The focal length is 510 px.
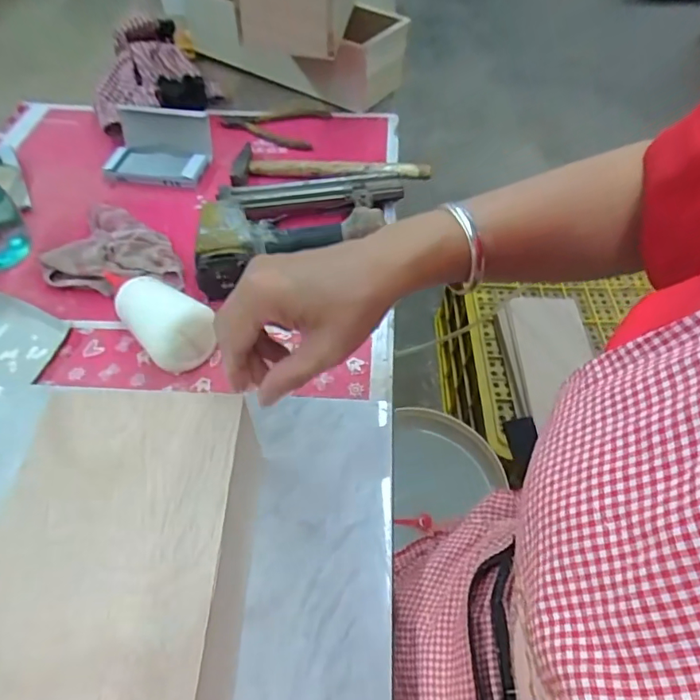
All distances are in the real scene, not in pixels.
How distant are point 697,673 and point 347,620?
235 millimetres

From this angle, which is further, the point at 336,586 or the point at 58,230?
the point at 58,230

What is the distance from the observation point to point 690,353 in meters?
0.180

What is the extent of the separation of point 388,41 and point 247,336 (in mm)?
604

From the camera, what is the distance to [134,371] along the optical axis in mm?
471

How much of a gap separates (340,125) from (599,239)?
1.676 ft

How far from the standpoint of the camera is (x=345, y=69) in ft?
2.405

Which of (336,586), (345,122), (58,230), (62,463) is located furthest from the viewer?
(345,122)

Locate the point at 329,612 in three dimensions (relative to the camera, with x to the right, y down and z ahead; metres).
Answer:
(-0.013, 0.174, 0.339)

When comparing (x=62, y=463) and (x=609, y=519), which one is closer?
(x=609, y=519)

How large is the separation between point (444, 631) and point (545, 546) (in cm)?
18.7

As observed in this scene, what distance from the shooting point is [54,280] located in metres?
0.541

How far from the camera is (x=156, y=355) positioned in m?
0.440

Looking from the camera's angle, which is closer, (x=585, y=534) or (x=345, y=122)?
(x=585, y=534)

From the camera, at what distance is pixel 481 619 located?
0.320m

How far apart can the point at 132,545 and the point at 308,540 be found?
0.422ft

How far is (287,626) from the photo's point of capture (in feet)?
1.087

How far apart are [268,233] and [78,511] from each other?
0.315 meters

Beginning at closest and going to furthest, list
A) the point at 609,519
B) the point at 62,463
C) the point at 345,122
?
the point at 609,519
the point at 62,463
the point at 345,122

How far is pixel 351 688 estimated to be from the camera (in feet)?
1.032

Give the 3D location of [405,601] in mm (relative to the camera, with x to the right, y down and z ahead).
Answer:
(40, 180, 366)

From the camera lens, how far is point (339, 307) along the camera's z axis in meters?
0.300

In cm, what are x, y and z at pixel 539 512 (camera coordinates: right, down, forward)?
(7.5, 6.5, 20.3)
